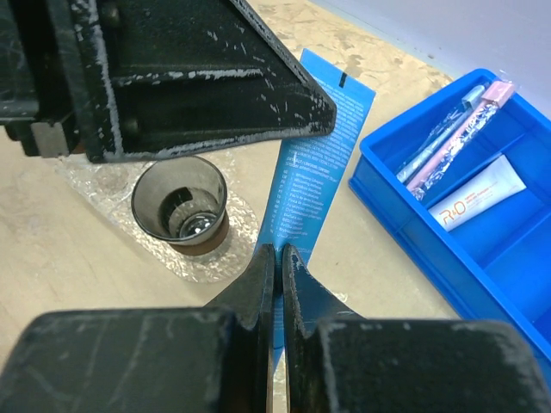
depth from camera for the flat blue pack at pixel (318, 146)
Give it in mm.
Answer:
Around 144 mm.
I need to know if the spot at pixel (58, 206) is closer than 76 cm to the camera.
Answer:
Yes.
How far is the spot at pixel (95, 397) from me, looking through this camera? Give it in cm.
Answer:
Around 2.9 cm.
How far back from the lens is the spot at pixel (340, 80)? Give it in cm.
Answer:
Around 13.9 cm.
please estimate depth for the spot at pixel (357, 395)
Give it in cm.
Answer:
Around 2.9 cm.
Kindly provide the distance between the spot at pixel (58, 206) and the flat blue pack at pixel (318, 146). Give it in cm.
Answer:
Around 39.0 cm.
